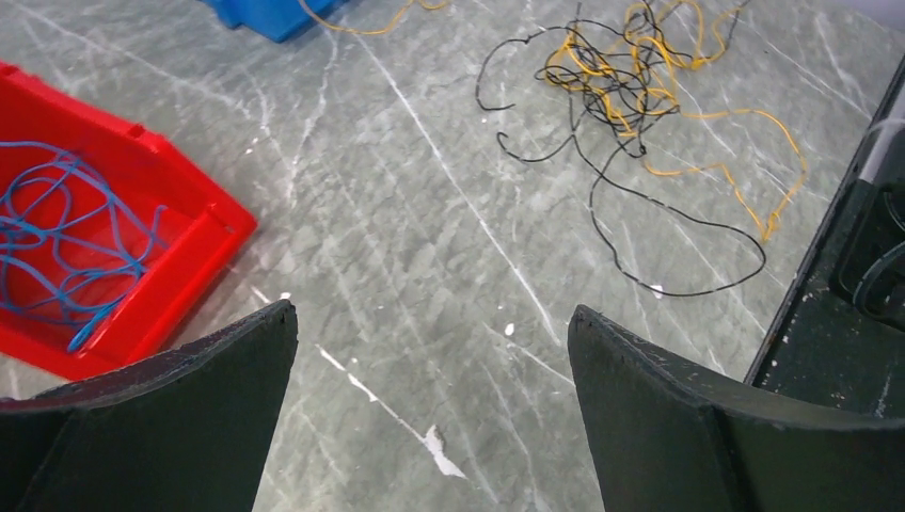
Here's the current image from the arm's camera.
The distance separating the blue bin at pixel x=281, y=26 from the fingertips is 31.9 cm.
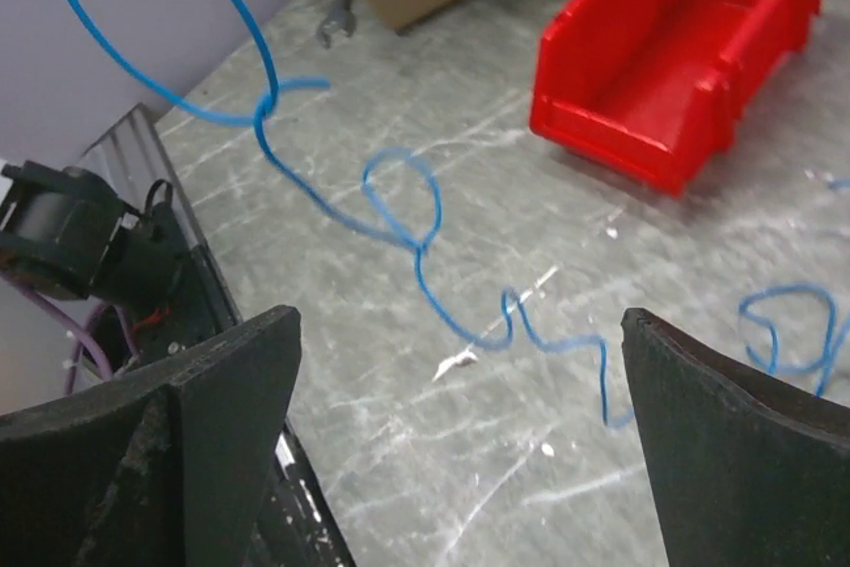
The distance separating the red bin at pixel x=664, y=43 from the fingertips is 35.6 cm.
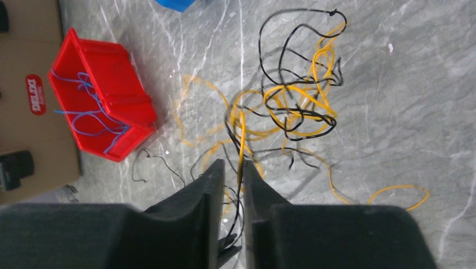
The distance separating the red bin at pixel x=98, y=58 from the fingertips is 31.6 cm.
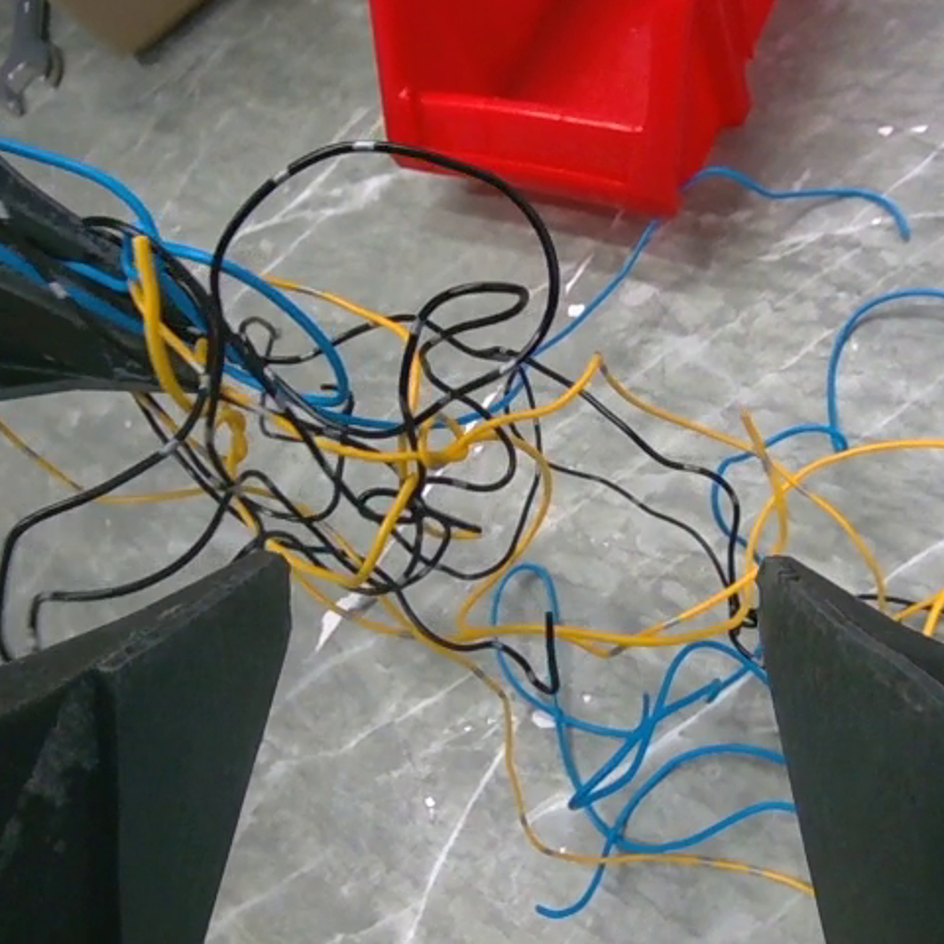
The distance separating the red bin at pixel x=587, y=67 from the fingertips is 26.6 cm.
